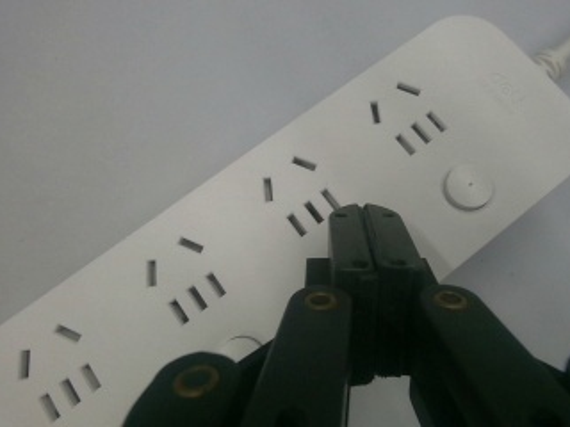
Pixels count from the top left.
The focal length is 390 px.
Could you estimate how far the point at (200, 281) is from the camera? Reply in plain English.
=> The scene depth at the point at (200, 281) is 0.117 metres.
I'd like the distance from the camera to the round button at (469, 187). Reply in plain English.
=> The camera sees the round button at (469, 187) at a depth of 0.112 metres.
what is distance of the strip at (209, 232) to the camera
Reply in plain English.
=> In this image, the depth of the strip at (209, 232) is roughly 0.120 metres.
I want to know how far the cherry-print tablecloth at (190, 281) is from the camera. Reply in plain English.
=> I can't answer that: there isn't a cherry-print tablecloth in the photo.
